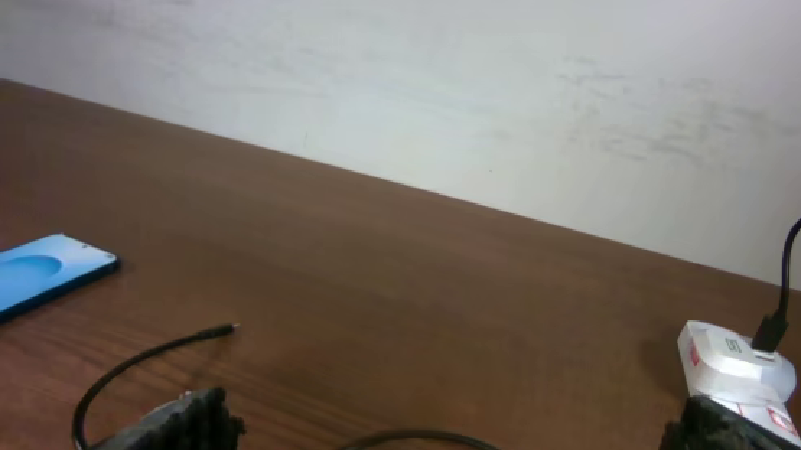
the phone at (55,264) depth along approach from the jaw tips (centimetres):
25
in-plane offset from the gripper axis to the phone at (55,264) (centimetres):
32 left, 10 down
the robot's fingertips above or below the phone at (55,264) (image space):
below
